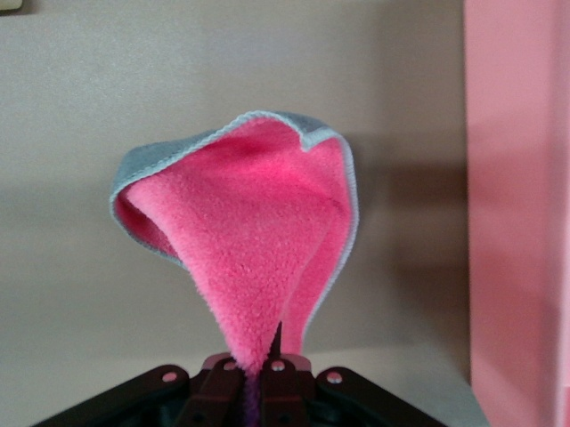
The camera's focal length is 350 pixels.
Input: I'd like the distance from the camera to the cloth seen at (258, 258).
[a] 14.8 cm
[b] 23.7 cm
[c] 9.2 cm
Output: [a] 14.8 cm
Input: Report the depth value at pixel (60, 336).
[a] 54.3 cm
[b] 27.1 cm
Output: [b] 27.1 cm
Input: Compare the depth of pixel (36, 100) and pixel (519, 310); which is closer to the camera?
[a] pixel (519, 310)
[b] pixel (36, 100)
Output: [a] pixel (519, 310)
